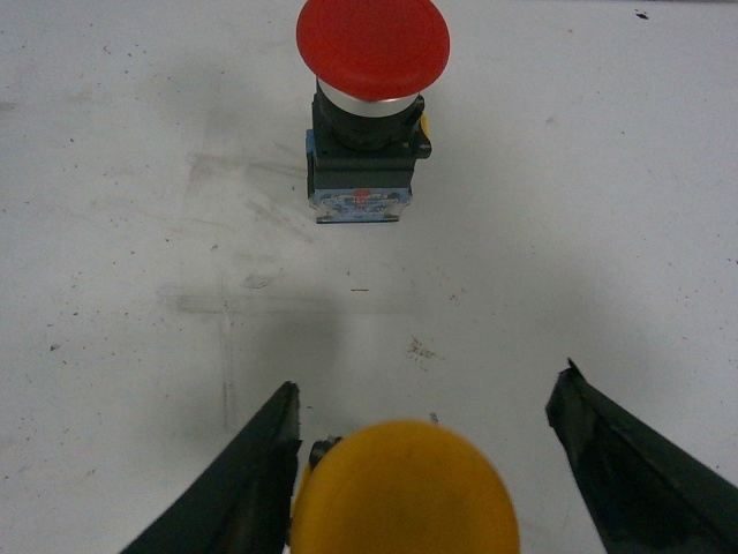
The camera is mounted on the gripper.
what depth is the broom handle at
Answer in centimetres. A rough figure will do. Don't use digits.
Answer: Not in view
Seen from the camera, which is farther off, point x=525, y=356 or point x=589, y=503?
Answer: Point x=525, y=356
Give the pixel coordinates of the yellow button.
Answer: x=404, y=491
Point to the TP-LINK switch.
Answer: Not found
